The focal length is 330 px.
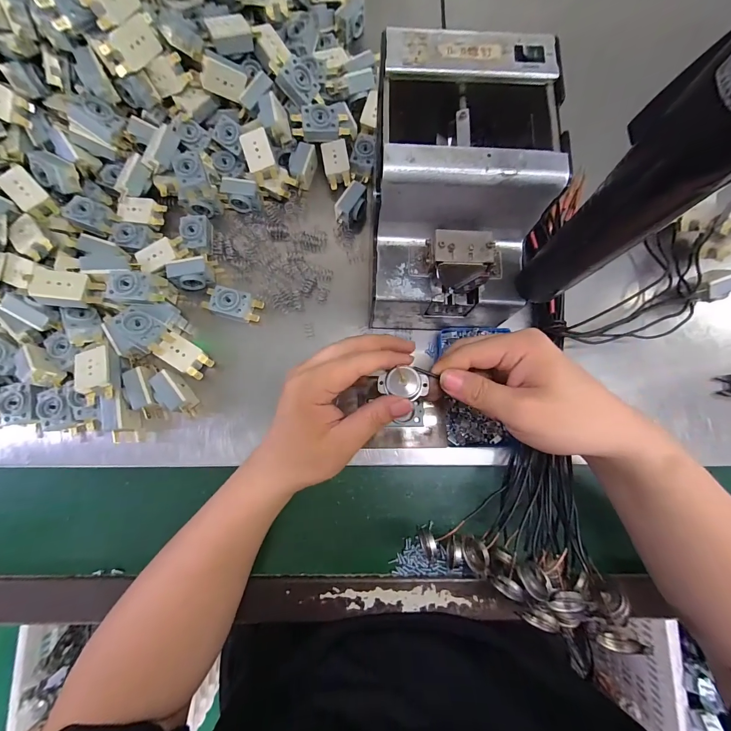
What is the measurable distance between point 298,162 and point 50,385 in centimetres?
31.9

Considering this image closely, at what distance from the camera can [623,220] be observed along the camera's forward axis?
15.9cm

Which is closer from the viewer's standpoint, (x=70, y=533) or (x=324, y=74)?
(x=324, y=74)

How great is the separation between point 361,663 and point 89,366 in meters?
0.33

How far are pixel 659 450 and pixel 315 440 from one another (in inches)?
8.65

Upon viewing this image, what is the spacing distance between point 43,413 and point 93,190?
233 millimetres

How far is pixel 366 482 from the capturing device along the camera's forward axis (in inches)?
12.94

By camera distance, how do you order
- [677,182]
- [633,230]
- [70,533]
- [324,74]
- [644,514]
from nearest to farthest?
1. [677,182]
2. [633,230]
3. [644,514]
4. [324,74]
5. [70,533]

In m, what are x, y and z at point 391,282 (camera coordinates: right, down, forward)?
(0.020, -0.066, 0.263)

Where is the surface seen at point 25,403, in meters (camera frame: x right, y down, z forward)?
(-0.308, 0.034, 0.301)

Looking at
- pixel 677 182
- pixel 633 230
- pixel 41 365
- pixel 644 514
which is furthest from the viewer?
pixel 41 365

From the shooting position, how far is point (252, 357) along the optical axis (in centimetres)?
33.1

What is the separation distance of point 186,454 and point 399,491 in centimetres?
20.6

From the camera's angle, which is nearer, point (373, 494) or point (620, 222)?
point (620, 222)

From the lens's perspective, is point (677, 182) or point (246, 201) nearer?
point (677, 182)

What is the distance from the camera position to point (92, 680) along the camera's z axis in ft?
0.76

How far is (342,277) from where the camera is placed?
348mm

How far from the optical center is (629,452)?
20.4cm

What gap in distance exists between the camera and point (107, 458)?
30.8cm

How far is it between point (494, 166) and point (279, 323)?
0.754ft

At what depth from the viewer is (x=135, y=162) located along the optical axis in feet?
1.08

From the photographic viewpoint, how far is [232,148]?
342mm

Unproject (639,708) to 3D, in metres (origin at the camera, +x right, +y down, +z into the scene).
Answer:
(0.642, 0.805, 0.778)
